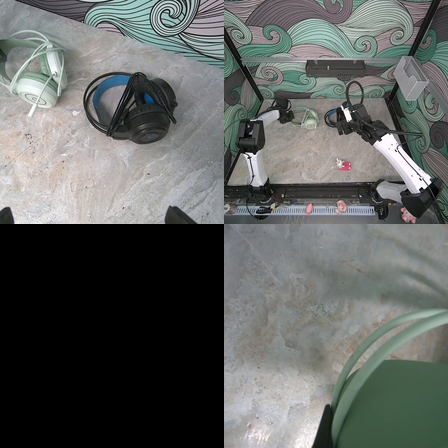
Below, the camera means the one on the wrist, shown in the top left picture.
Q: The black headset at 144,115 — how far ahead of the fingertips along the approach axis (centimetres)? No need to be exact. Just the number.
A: 23
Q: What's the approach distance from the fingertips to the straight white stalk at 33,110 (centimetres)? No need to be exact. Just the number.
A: 30
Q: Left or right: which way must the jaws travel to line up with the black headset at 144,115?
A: right
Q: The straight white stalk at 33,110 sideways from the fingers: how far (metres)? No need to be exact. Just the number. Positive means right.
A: -0.13
